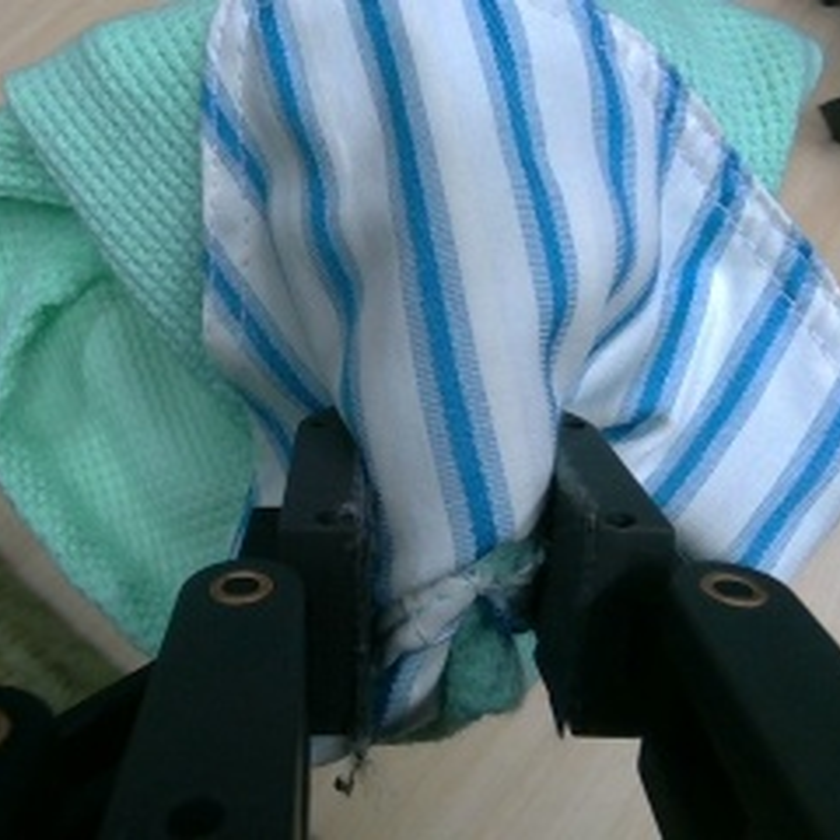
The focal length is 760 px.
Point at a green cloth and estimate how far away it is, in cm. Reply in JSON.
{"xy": [113, 432], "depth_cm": 13.2}
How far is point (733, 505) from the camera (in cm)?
9.7
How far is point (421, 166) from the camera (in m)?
0.085
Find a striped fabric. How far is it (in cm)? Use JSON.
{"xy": [505, 250], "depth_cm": 8.4}
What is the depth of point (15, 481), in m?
0.128
